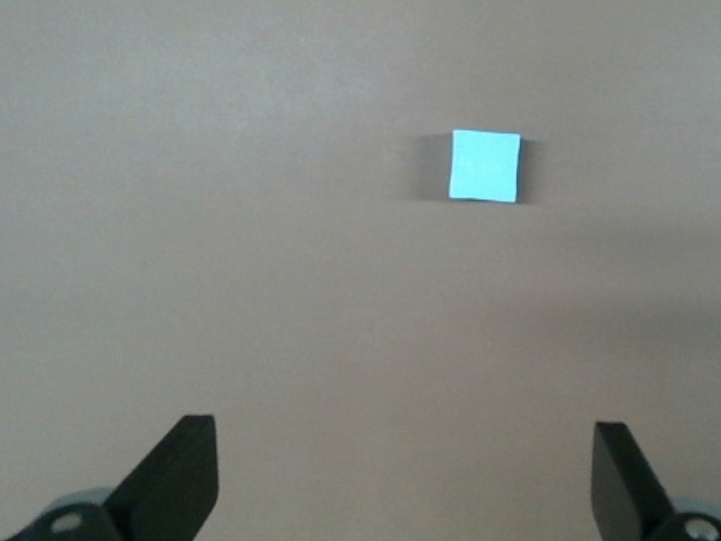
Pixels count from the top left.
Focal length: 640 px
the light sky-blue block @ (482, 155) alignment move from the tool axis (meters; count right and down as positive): [0.042, -0.080]
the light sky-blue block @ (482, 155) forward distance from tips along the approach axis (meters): 0.408
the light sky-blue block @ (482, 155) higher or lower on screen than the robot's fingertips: higher
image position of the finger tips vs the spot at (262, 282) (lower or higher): lower
